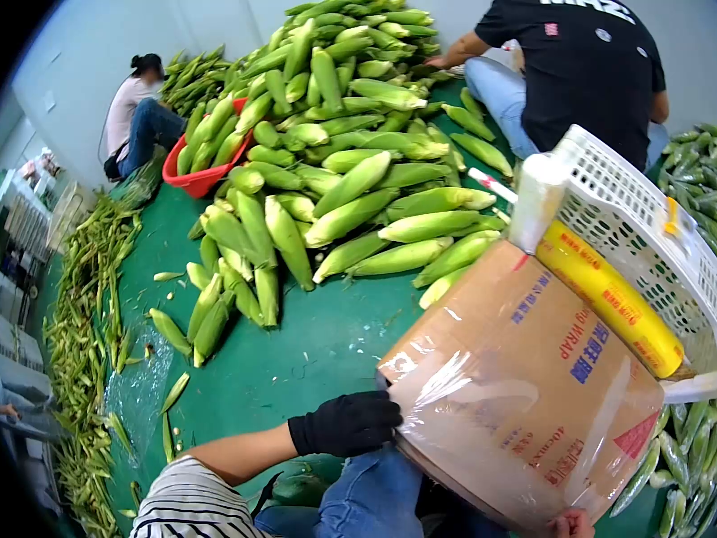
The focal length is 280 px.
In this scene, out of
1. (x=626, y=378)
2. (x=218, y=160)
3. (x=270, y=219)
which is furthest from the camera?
(x=218, y=160)

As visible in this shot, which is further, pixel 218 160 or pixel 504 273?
pixel 218 160

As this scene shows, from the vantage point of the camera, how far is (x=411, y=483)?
0.284 m

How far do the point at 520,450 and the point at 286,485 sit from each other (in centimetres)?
45.8

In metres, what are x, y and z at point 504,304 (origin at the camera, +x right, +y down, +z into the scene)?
(0.211, 0.052, 0.361)

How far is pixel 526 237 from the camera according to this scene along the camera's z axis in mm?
380

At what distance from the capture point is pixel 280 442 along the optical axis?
316 millimetres

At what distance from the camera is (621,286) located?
32.6 centimetres

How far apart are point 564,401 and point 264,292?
0.709 m

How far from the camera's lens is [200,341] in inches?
27.21

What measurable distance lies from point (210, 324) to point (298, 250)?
0.333m

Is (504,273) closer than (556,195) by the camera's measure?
No

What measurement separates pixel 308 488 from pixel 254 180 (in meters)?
0.716

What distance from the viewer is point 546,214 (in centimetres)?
31.5

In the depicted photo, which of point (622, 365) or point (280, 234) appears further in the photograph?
point (280, 234)

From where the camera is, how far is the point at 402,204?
0.691 m

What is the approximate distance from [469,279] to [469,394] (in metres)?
0.178

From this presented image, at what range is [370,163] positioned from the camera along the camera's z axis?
0.638 m

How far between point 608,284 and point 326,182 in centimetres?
69.1

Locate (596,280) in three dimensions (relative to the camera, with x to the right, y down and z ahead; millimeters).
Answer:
(409, 20, 347)

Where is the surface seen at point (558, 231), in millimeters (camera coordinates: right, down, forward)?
(354, -69, 397)

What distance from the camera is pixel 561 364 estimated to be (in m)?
0.303

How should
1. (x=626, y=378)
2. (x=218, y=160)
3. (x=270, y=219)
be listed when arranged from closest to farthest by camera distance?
(x=626, y=378)
(x=270, y=219)
(x=218, y=160)
